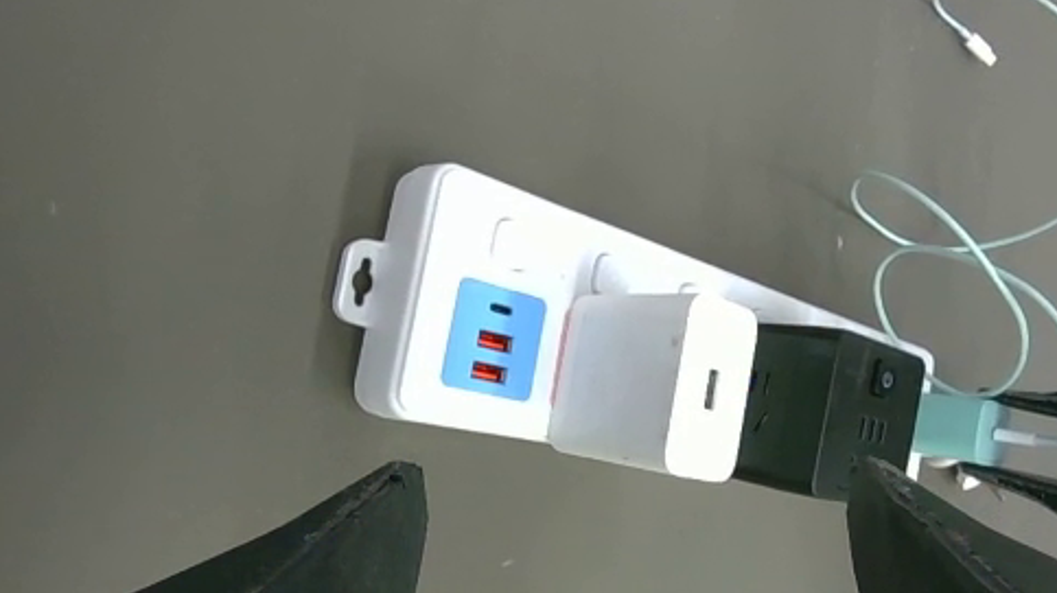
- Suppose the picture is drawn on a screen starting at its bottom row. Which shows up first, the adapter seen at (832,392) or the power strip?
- the adapter
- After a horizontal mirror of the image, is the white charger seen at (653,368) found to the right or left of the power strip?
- left
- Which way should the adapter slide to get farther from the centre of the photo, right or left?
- right
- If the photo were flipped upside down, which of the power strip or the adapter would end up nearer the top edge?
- the adapter
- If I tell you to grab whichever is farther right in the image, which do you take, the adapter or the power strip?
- the adapter
